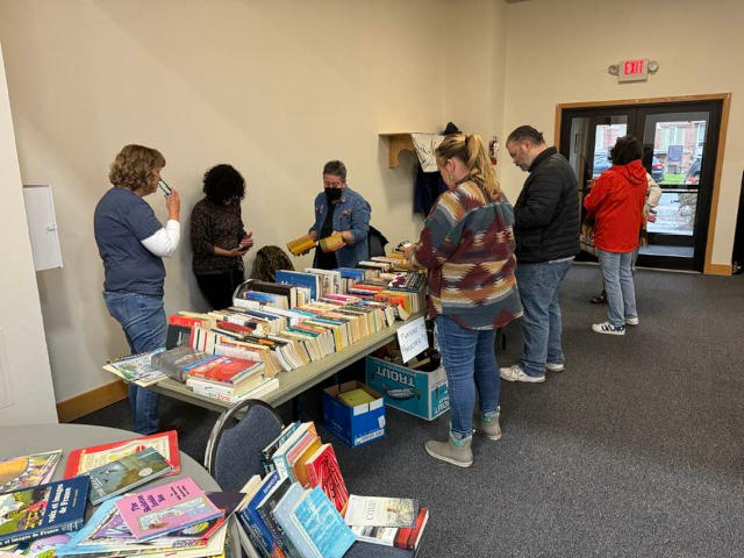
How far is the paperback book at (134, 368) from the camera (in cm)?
200.7
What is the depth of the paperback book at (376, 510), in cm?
157.1
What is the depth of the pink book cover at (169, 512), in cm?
109.9
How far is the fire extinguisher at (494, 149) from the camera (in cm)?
692.0
